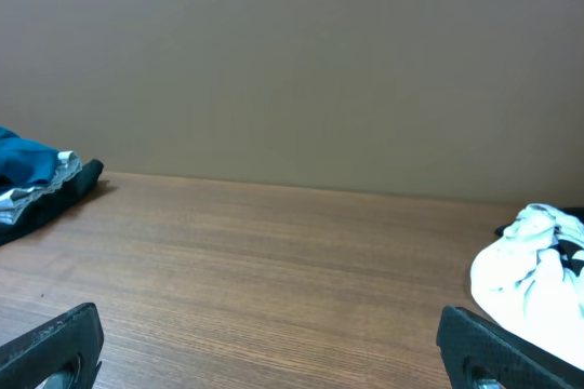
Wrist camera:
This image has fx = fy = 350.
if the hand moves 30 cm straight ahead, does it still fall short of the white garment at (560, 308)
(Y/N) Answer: N
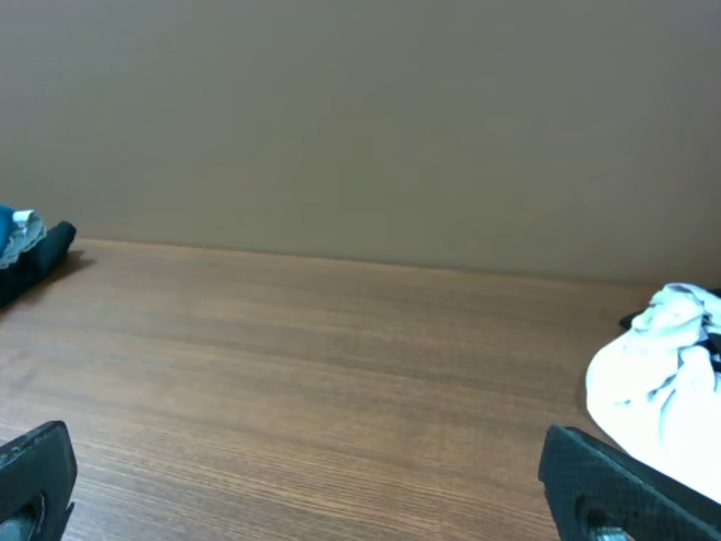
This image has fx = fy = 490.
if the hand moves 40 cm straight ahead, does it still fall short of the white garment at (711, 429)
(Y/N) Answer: N
